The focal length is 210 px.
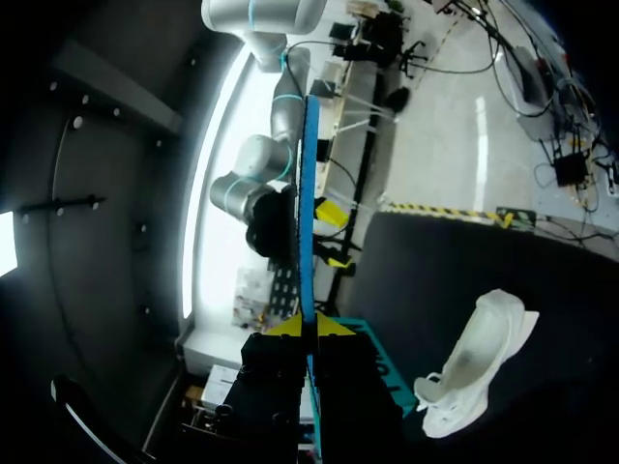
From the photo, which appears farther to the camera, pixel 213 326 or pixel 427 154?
pixel 213 326

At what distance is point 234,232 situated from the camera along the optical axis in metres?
3.050

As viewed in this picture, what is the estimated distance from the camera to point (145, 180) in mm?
2152

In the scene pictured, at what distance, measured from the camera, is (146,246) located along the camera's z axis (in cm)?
244.8

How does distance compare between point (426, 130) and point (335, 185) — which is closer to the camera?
point (426, 130)

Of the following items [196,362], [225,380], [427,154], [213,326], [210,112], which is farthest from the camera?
[213,326]

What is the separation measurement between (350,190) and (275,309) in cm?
217.9

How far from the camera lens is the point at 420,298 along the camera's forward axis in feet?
1.410

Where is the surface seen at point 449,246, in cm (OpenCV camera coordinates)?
(30.4, 2.1, 37.2)

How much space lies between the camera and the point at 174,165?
2.526 m

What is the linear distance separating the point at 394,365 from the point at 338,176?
2.967 m

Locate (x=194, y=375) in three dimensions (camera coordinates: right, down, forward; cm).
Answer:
(-226.7, 271.9, 285.5)

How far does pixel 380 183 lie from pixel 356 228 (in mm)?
897

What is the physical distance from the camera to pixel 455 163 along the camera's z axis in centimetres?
123.2

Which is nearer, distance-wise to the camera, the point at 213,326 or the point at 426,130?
the point at 426,130

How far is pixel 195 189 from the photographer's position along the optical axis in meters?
2.509

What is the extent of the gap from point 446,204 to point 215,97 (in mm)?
3165

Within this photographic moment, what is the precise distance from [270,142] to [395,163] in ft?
7.363

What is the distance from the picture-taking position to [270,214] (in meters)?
0.323

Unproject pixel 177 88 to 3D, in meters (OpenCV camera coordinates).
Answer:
(-2.059, -2.313, 2.018)

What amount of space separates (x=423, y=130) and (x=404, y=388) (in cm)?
219.9

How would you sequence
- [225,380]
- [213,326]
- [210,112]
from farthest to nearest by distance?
[213,326] → [225,380] → [210,112]

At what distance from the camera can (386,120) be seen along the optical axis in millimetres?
2580
